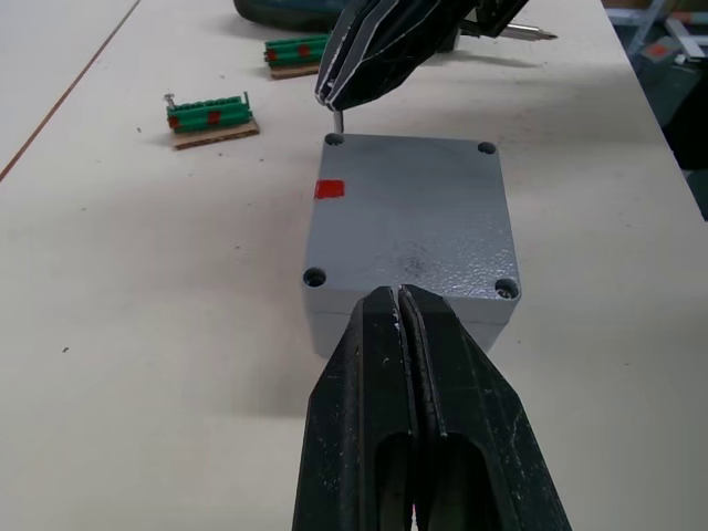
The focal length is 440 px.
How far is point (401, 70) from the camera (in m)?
0.154
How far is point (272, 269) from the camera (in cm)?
20.8
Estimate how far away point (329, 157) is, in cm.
16.4
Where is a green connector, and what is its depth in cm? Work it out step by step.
Location: (229, 111)
Edge pixels: (169, 120), (249, 107)
Apparent size = sqrt((249 - 169)^2 + (120 - 107)^2) = 81 px
Physical size ≈ 4.8 cm
Distance = focal length * physical size / apparent size = 440 * 4.8 / 81 = 26.1 cm
